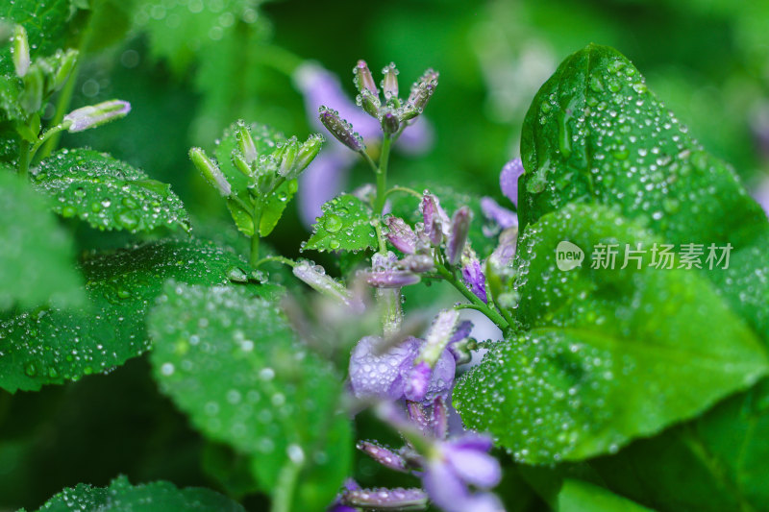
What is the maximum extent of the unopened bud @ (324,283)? Approx. 1.0 cm
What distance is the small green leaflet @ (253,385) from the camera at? Approx. 11.8 cm
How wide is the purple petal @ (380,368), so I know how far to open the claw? Approx. 0.9 cm
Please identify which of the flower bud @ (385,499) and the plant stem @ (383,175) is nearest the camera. The flower bud
